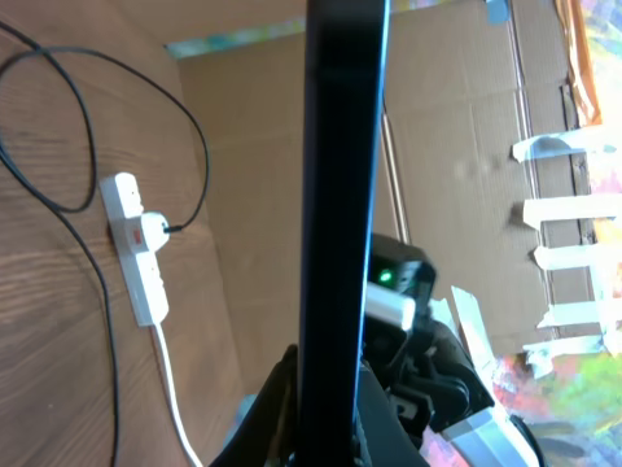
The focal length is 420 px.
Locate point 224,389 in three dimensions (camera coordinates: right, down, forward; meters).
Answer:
(-0.177, 0.321, 0.861)

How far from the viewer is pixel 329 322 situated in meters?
0.060

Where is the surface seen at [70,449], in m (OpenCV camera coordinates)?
(-0.229, 0.205, 0.394)

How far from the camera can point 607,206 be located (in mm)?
932

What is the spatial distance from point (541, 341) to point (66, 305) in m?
0.970

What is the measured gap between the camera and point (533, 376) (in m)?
0.983

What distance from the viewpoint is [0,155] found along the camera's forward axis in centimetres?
37.2

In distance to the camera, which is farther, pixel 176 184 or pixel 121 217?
pixel 176 184

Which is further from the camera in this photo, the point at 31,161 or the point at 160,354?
the point at 160,354

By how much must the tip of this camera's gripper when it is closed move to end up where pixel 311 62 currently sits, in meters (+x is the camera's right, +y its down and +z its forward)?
(0.002, -0.053, -0.047)

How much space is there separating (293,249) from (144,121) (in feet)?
1.409

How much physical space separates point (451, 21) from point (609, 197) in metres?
0.522

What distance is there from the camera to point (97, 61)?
587 mm

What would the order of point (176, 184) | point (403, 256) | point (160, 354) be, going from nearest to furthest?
point (403, 256), point (160, 354), point (176, 184)

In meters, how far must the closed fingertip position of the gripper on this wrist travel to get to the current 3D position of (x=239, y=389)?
0.941

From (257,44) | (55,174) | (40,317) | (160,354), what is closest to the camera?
(40,317)

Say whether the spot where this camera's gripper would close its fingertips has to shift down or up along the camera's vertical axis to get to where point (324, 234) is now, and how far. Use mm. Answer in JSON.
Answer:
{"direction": "up", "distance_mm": 34}

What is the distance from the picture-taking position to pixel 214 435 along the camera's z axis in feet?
2.480

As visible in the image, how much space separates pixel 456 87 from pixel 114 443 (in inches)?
35.40

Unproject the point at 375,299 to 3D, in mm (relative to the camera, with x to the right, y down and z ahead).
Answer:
(36, 37, 236)

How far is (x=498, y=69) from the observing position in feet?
3.000

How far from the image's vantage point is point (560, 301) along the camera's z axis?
95.9 centimetres

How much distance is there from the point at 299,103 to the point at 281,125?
6.4 centimetres

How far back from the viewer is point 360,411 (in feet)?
0.222

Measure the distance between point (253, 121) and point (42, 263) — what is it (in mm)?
637

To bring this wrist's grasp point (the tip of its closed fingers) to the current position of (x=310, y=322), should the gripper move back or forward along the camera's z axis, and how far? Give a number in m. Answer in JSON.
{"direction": "back", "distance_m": 0.035}

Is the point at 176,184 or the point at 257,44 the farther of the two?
the point at 257,44
